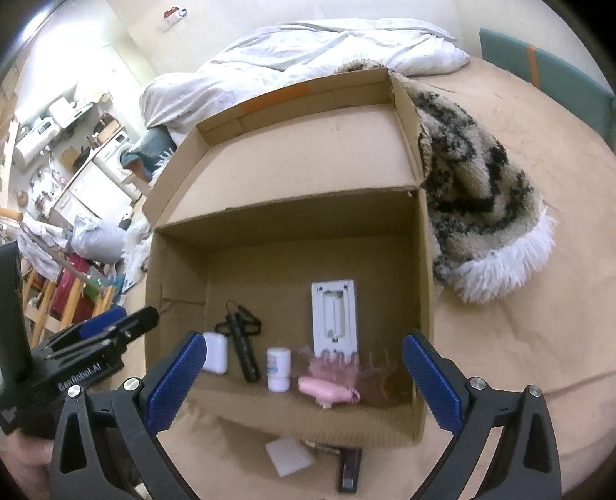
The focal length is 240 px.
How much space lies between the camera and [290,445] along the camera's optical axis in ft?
0.63

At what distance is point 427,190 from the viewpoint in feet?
0.76

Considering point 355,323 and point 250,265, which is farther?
point 250,265

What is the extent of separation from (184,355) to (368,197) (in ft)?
0.49

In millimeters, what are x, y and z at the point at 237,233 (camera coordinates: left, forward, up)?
(76, 254, 37)

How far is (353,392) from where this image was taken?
191 mm

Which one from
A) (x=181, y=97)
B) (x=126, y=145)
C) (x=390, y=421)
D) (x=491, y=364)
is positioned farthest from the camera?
(x=126, y=145)

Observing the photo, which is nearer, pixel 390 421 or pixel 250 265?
pixel 390 421

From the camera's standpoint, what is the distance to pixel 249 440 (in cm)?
21.8

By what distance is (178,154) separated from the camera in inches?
10.60

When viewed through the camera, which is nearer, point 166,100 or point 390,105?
point 390,105

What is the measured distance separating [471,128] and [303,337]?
0.979 ft

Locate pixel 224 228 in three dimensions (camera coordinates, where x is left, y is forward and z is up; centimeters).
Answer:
(8.6, 23.6, 4.0)

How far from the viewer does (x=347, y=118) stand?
223 mm

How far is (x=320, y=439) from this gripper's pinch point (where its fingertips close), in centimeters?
9.0

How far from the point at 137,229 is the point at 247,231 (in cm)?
32.5

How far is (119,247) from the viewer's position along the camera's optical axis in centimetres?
150.2

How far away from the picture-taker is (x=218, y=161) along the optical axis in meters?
0.27

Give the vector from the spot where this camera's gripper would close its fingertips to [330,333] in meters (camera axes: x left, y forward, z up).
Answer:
(-0.023, 0.101, -0.031)

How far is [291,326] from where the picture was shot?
0.26 metres

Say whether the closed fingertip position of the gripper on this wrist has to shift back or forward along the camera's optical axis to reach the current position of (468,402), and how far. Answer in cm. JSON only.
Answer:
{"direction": "back", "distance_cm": 7.3}

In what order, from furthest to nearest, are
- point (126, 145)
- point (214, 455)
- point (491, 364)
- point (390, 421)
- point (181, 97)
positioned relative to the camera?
point (126, 145), point (181, 97), point (214, 455), point (491, 364), point (390, 421)

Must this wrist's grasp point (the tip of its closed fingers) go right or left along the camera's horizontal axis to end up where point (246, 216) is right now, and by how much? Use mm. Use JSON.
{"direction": "left", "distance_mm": 55}

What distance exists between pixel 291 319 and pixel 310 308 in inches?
1.03

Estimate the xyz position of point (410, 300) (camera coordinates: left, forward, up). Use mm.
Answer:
(-104, 220, -34)

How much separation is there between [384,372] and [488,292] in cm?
13.2

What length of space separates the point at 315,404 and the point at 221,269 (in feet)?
0.70
